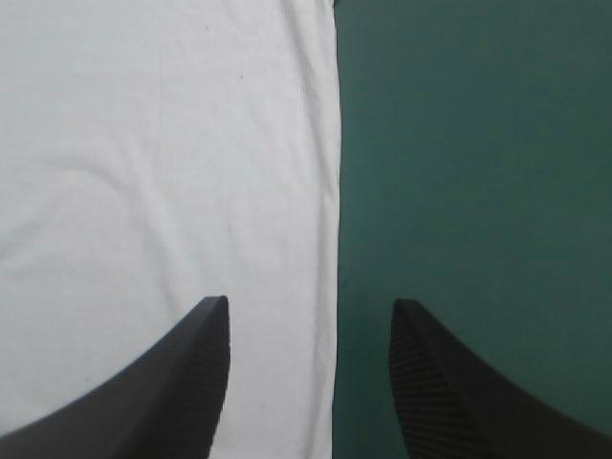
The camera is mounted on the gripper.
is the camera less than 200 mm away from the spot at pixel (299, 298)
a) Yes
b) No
b) No
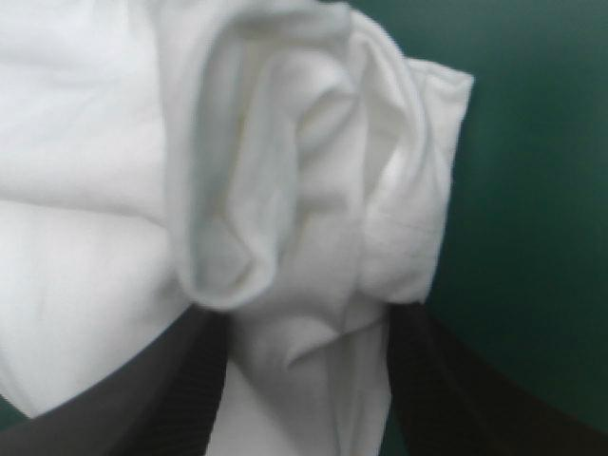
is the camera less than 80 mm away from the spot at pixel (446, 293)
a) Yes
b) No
b) No
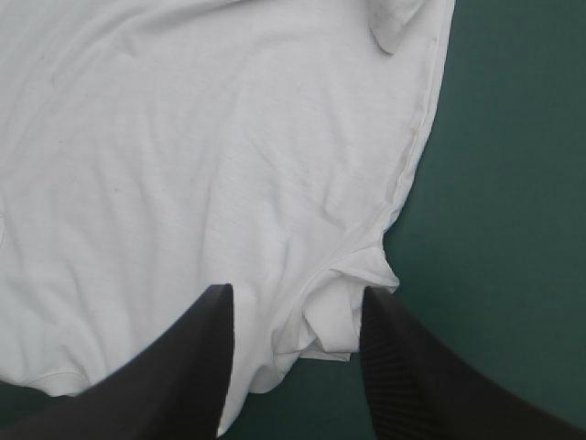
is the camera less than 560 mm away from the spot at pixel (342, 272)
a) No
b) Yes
b) Yes
